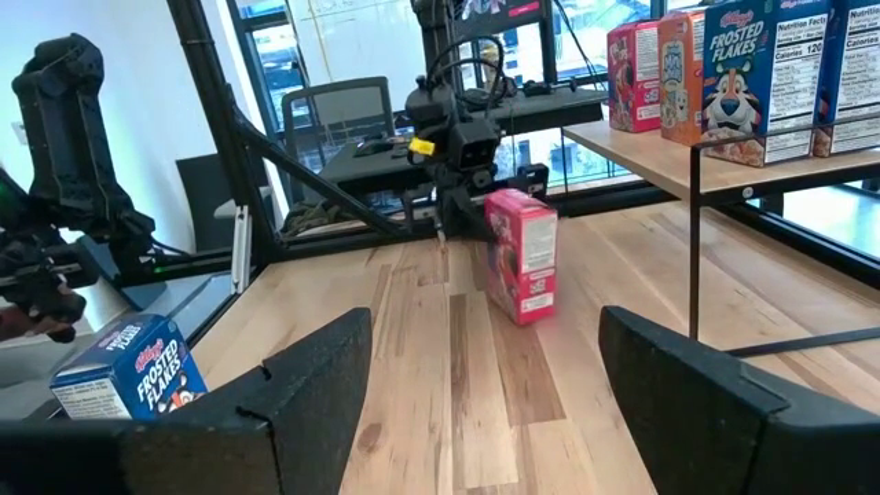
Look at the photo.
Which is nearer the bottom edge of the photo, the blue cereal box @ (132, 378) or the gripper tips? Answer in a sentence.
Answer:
The blue cereal box @ (132, 378) is nearer the bottom of the photo than the gripper tips.
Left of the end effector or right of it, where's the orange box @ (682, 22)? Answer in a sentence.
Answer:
Aligning the TCP with the orange box @ (682, 22) requires a shift to the right.
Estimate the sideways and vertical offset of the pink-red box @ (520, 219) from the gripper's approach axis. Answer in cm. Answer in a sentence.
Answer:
Move the gripper 5.6 centimeters to the right and 6.8 centimeters down.
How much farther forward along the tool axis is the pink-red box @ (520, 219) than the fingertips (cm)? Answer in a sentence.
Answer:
The axial distance from the jaws to the pink-red box @ (520, 219) is 31.0 centimeters.
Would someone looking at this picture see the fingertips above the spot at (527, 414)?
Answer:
Yes.
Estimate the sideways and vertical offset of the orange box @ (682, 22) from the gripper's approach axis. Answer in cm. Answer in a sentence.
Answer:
Move the gripper 20.7 centimeters to the right and 10.8 centimeters up.
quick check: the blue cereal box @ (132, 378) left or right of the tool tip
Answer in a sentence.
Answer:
The side of the gripper that the blue cereal box @ (132, 378) is on is the left.
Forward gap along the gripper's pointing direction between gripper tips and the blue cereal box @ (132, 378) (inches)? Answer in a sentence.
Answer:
Moving straight along its axis, the tool tip reaches the level of the blue cereal box @ (132, 378) after 5.6 inches.
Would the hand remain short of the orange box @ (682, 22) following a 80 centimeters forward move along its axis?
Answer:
no
